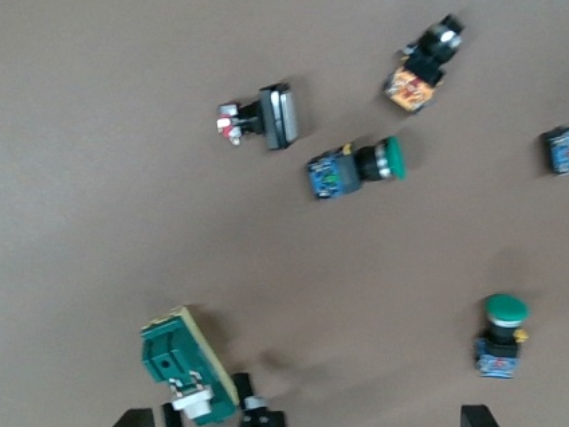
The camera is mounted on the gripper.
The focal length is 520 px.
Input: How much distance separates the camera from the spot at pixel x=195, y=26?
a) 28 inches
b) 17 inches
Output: b
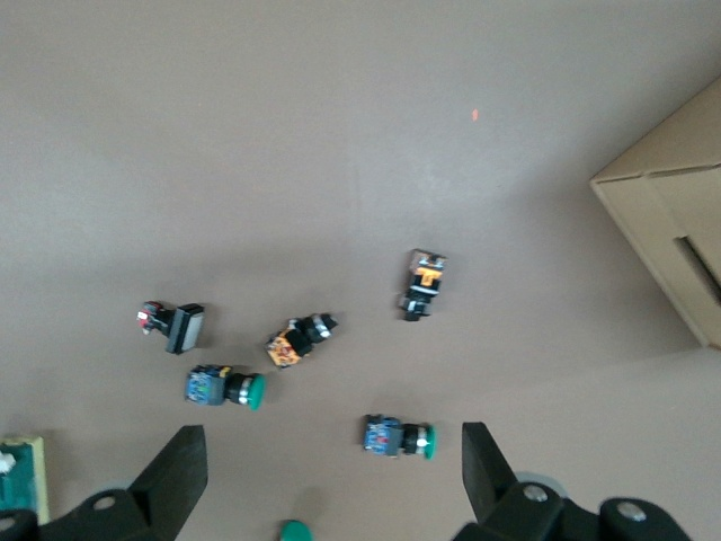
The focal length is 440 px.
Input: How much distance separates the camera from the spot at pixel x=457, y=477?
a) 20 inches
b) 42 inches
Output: a
